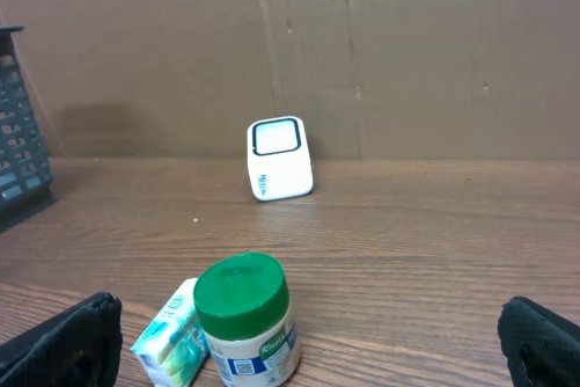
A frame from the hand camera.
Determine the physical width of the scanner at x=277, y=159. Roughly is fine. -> Probably around 9 cm.
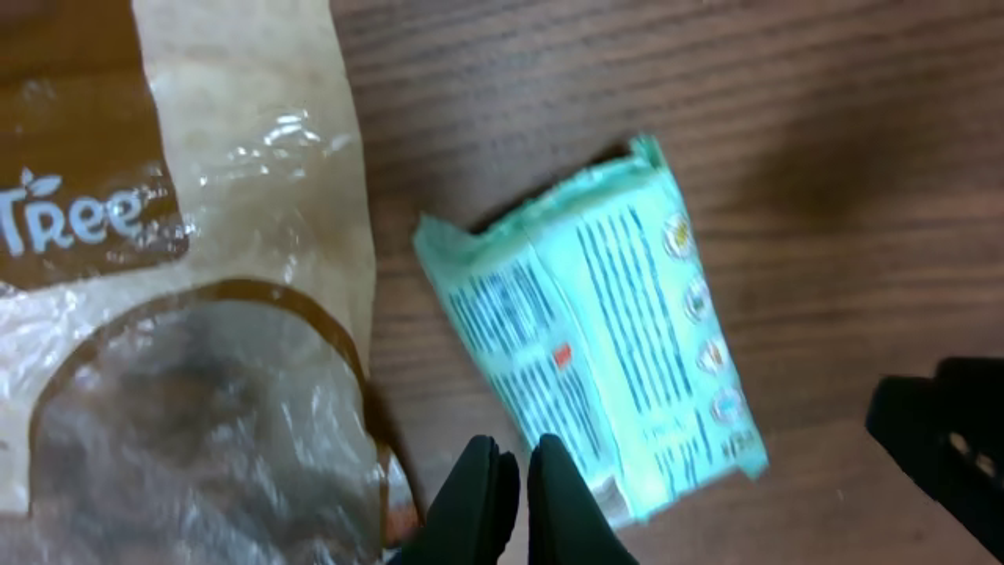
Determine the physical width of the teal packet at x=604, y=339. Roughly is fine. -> Probably around 7 cm.
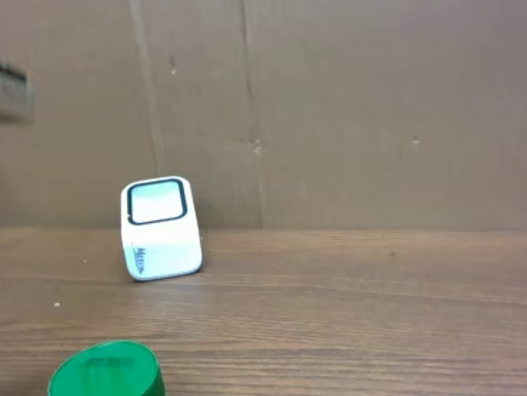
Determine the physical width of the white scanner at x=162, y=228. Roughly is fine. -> Probably around 9 cm.
